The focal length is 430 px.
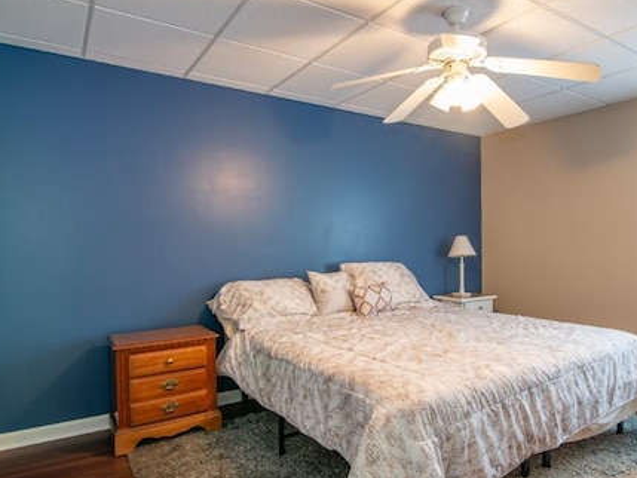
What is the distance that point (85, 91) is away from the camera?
118 inches

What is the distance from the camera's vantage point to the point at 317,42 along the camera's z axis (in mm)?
2648

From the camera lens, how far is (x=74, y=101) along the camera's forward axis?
297cm

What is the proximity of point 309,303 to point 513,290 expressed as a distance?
7.96 feet

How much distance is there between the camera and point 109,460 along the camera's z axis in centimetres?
255

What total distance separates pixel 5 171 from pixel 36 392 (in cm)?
137

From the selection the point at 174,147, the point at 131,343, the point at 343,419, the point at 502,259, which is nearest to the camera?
the point at 343,419

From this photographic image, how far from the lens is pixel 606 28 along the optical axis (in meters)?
2.35

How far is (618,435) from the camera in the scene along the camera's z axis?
250 centimetres

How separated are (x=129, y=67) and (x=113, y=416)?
231 centimetres

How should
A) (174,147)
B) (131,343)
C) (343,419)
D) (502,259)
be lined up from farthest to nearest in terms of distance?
(502,259), (174,147), (131,343), (343,419)

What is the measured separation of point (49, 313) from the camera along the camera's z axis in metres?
2.89

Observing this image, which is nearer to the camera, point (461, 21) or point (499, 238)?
point (461, 21)

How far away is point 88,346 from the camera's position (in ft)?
9.81

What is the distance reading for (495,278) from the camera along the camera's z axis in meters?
4.64

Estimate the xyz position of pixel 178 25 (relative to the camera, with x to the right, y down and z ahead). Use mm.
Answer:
(-775, -1201, 2532)

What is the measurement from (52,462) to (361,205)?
113 inches

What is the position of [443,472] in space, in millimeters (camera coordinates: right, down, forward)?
(444, 826, 1495)

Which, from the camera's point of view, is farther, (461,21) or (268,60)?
(268,60)

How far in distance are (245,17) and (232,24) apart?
0.12 meters

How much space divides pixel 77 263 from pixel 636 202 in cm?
426

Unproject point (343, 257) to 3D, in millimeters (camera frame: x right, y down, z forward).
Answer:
(241, 169, 3929)

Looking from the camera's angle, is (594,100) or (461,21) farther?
(594,100)
